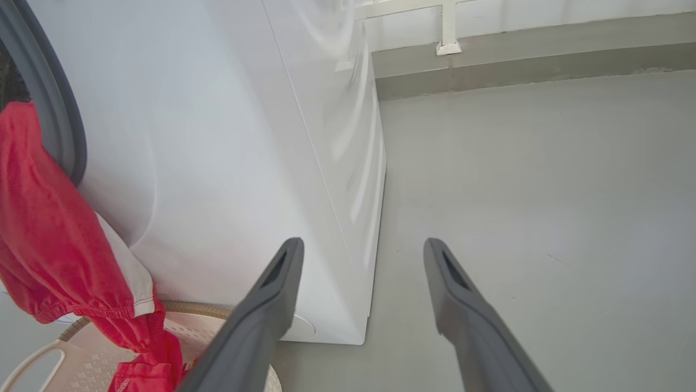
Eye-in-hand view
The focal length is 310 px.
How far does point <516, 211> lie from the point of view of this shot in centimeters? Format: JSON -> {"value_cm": 54.4}
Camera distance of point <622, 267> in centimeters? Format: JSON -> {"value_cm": 42.8}
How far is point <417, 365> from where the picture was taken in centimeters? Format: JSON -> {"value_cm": 39.3}
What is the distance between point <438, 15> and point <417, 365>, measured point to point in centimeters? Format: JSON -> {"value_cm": 95.6}
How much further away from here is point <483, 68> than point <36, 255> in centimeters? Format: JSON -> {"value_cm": 60.1}
